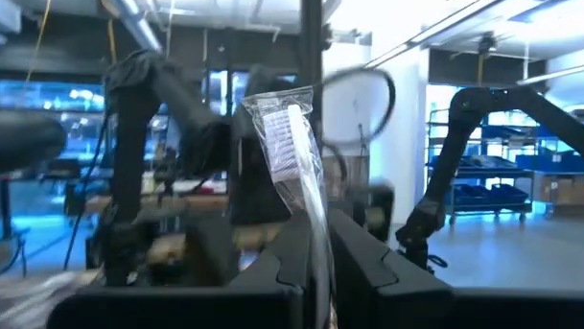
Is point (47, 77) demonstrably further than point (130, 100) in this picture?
Yes

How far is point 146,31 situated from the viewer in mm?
3338

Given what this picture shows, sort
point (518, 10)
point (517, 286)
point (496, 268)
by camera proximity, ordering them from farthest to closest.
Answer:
point (518, 10)
point (496, 268)
point (517, 286)

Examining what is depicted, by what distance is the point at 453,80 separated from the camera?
473.1 cm

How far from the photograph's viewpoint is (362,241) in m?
0.079

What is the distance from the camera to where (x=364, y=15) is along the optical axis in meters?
4.097

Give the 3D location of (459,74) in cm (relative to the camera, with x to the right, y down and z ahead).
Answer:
(257.0, -138.0, 474.2)

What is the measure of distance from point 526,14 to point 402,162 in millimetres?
2298

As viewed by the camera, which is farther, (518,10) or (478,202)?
(478,202)

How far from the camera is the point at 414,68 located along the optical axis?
4.283 metres

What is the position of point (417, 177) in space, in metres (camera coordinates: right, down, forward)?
(1.767, 0.190, 4.355)

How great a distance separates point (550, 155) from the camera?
4.826 metres

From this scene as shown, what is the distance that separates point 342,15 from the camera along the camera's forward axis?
4.201 m

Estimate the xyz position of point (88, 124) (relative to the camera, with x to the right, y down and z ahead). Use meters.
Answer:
(-2.607, -0.515, 3.957)

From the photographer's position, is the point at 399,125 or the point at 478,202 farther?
the point at 478,202

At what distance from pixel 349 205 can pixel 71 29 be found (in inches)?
195.04

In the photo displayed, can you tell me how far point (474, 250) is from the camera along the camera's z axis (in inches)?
133.23

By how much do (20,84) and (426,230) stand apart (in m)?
4.943

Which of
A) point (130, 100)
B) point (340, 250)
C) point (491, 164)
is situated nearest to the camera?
point (340, 250)

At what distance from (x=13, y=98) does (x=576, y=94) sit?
24.863 ft

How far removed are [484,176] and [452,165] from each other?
16.112 ft

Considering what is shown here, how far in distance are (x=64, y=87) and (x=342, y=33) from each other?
12.174 feet

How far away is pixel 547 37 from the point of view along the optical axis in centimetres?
422.5
